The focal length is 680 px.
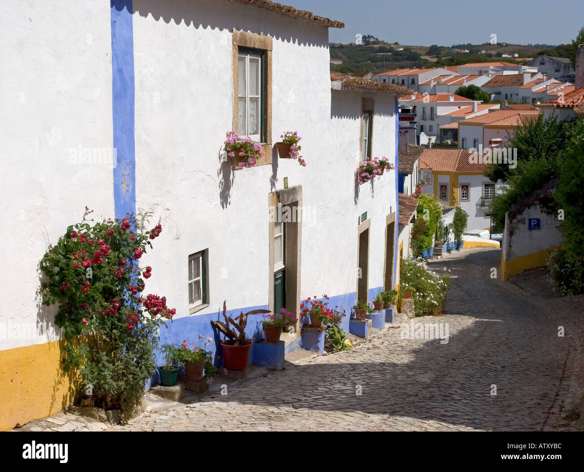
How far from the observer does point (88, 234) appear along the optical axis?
6.17m

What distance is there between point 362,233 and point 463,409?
7.76 metres

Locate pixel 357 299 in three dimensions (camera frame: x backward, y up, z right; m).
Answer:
(-15.62, -1.45, 1.51)

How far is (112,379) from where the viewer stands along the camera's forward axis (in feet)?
21.0

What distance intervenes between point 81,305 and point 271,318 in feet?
13.5

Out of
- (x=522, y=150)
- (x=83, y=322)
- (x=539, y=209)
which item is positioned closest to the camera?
(x=83, y=322)

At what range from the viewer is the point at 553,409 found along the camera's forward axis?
7.95 m

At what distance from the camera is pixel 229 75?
8578mm

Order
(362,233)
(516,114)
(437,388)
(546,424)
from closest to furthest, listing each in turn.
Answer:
(546,424) < (437,388) < (362,233) < (516,114)

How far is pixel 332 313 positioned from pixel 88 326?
642cm

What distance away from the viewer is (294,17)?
10.2 metres

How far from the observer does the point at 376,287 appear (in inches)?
661

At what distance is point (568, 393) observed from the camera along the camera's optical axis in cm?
880

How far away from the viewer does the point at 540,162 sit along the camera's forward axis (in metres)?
26.3

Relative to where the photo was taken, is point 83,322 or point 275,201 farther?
point 275,201

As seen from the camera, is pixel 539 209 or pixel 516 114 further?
pixel 516 114

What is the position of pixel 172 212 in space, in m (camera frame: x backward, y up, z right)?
(-7.55, 0.26, -1.32)

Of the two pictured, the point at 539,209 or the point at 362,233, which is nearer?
the point at 362,233

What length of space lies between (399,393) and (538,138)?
2551 centimetres

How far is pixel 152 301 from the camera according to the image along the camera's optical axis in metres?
6.85

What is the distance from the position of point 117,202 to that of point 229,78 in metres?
2.69

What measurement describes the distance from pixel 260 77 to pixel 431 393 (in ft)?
15.8

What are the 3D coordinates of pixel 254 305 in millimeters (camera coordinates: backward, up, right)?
(-9773, -990, -539)
